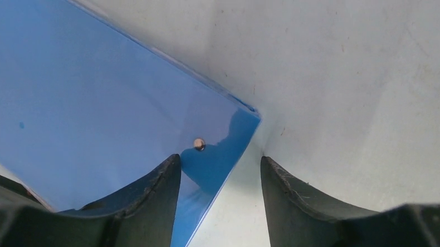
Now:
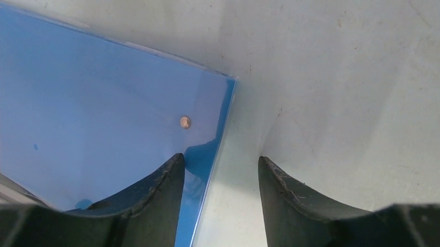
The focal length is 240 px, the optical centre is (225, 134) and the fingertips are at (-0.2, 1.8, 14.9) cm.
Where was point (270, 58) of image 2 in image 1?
[274, 78]
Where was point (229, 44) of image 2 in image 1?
[233, 63]
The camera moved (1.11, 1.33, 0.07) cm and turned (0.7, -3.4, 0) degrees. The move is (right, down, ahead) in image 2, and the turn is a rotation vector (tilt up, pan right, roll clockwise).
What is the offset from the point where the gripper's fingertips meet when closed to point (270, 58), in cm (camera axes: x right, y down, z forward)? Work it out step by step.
Match in image 1: (274, 78)
Lens distortion: small
Without the rotation = (274, 78) rotated by (-0.7, 3.4, 0) degrees = (289, 80)
Shift in y = 80 − 58 = 22 px
Pixels from centre = 80 − 134 = -54 px
Depth = (focal length × move down − pixels from centre × move ahead) ÷ shift = (240 × 1.33 − (-54) × 0.07) ÷ 22 = (319.2 − (-3.78)) ÷ 22 = 322.98 ÷ 22 = 14.7 cm
Right of the camera = (x − centre x) × depth ÷ focal length = (270 − 225) × 14.7 ÷ 240 = 2.8 cm
Down from the camera = (y − centre y) × depth ÷ focal length = (58 − 134) × 14.7 ÷ 240 = -4.7 cm
Offset = (right, down, depth) − fingertips = (2.8, -4.7, 14.7) − (-0.2, 1.8, 14.9) = (3.0, -6.5, -0.2) cm
Would closing now pinch that exact spot? no
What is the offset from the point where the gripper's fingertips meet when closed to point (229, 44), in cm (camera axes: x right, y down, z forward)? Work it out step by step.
Match in image 1: (233, 63)
Lens distortion: small
Without the rotation = (233, 63) rotated by (-0.7, 3.4, 0) degrees = (247, 66)
Shift in y = 66 − 44 = 22 px
Pixels from centre = 66 − 134 = -68 px
Depth = (focal length × move down − pixels from centre × move ahead) ÷ shift = (240 × 1.33 − (-68) × 0.07) ÷ 22 = (319.2 − (-4.76)) ÷ 22 = 323.96 ÷ 22 = 14.7 cm
Right of the camera = (x − centre x) × depth ÷ focal length = (229 − 225) × 14.7 ÷ 240 = 0.2 cm
Down from the camera = (y − centre y) × depth ÷ focal length = (44 − 134) × 14.7 ÷ 240 = -5.5 cm
Offset = (right, down, depth) − fingertips = (0.2, -5.5, 14.7) − (-0.2, 1.8, 14.9) = (0.4, -7.3, -0.2) cm
Would closing now pinch that exact spot? no
